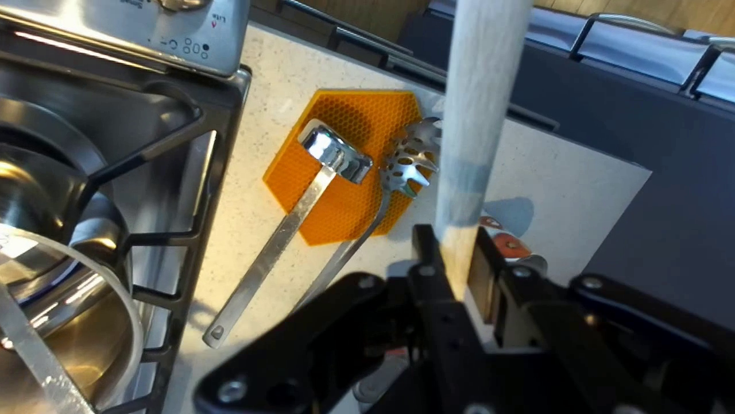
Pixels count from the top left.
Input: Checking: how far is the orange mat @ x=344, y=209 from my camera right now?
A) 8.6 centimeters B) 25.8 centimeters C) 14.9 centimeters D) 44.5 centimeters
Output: D
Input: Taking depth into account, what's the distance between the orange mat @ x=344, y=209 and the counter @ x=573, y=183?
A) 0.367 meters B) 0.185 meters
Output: A
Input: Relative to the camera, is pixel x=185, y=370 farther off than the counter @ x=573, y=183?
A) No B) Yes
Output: A
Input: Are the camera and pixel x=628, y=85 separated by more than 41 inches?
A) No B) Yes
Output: A
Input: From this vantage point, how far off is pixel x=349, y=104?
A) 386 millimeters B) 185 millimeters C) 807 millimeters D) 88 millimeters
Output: A
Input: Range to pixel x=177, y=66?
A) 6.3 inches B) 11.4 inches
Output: B
